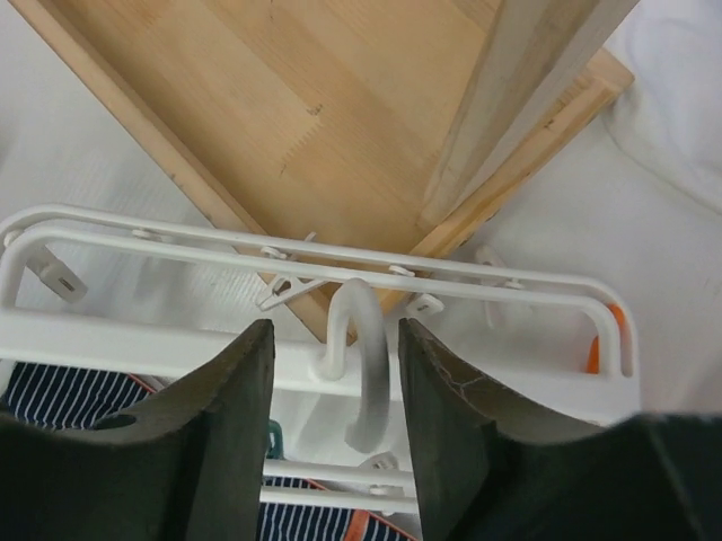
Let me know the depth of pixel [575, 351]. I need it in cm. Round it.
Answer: about 33 centimetres
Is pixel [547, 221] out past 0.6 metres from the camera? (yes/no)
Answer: no
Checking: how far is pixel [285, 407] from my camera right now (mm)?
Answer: about 340 millimetres
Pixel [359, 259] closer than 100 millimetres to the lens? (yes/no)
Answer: no
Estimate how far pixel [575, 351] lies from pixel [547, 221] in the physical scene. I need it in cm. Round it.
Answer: about 9 centimetres
